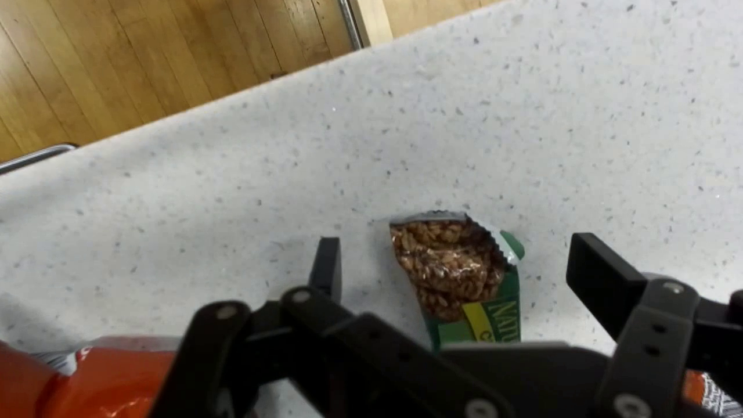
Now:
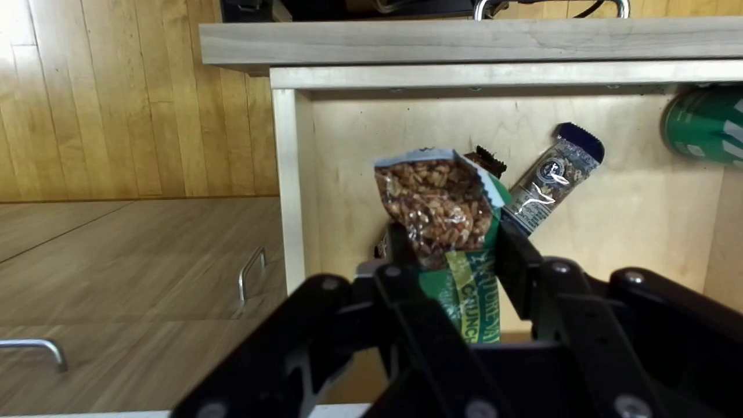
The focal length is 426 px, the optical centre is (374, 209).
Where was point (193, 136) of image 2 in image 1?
[180, 50]
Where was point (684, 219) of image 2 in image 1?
out of view
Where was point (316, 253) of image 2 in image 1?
out of view
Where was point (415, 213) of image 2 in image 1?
moved
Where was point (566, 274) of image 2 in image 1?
on the gripper
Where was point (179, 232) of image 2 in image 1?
hidden
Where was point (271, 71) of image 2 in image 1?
out of view
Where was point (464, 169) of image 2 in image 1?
moved
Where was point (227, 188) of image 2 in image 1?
hidden
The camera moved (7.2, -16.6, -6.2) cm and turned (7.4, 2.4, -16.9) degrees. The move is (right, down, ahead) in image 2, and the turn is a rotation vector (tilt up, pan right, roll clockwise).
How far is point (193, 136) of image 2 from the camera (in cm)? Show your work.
Same point in image 1: (180, 50)
Lens distortion: small
Without the rotation = (180, 50) rotated by (-7.4, -2.4, 16.9) degrees = (213, 57)
Shift in y = 57 − 136 = -79 px
Pixels from centre = 57 − 209 = -152 px
Depth = (focal length × move down − pixels from centre × move ahead) ÷ shift = (426 × (-16.6) − (-152) × (-6.2)) ÷ (-79) = (-7071.6 − 942.4) ÷ (-79) = -8014 ÷ (-79) = 101.4 cm
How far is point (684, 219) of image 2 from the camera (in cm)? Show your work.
Same point in image 1: out of view, so can't triangulate
Depth ≈ 37.1 cm
